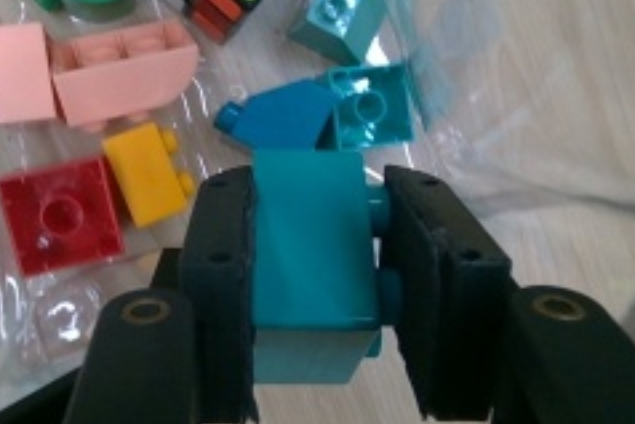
Operator: If someone named the wrong side of the yellow block at (150, 172) for the teal block at (313, 246) from the camera's view, which side would a correction say: right or left?
Robot: right
Operator: After the wrist spins the camera half a turn around its viewing axis, where would the yellow block at (150, 172) be relative to the teal block at (313, 246): left or right?
Robot: right
Operator: Using screen coordinates where y increases downward, is the dy needed to move a cursor from the yellow block at (150, 172) to the teal block at (313, 246) positive or negative?
Robot: positive
Operator: If a radar at the camera scanned the scene, which of the teal block at (313, 246) or the red square block at (60, 214) would give the shorter echo delay?
Robot: the teal block
